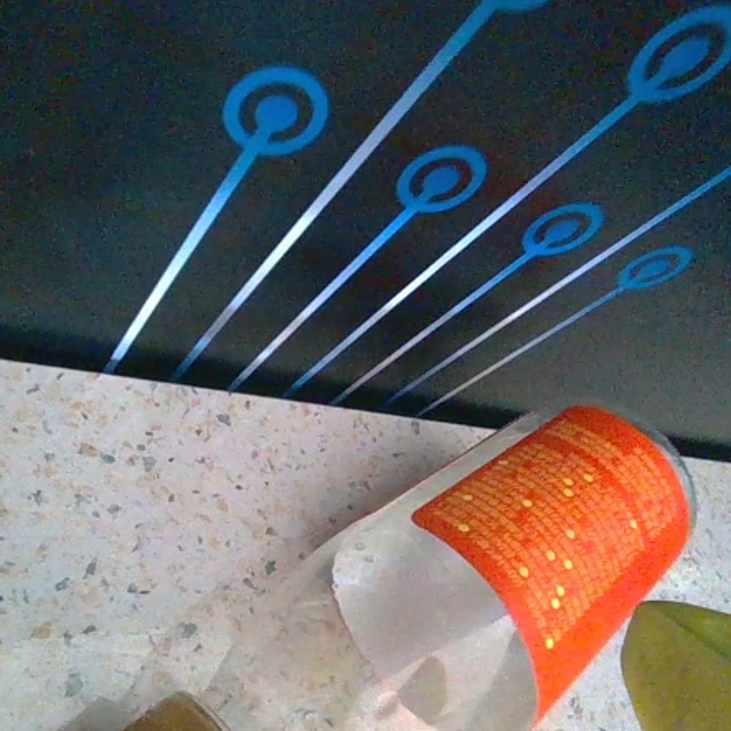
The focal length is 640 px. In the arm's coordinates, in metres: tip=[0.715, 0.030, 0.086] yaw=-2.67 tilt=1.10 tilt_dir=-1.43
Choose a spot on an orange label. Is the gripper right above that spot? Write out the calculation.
Orange label: at (514, 545)
Spot straight below the gripper: (150, 677)
Gap right in the image: about 0.056 m
Gap up in the image: about 0.023 m
Image right, in the arm's axes = (cos(yaw), sin(yaw)) = (cos(-2.67), sin(-2.67)) = (-0.891, -0.454)
Image up, in the arm's axes = (-sin(yaw), cos(yaw)) = (0.454, -0.891)
Move = gap right * image right + gap up * image up = 0.056 * (-0.891, -0.454) + 0.023 * (0.454, -0.891) = (-0.039, -0.046) m
Target = tip + move = (0.715, 0.030) + (-0.039, -0.046) = (0.676, -0.016) m
Distance to move = sqrt((-0.039)^2 + (-0.046)^2) = 0.060 m
Lined up (within 0.02 m)? 0.060 >= 0.02, so no
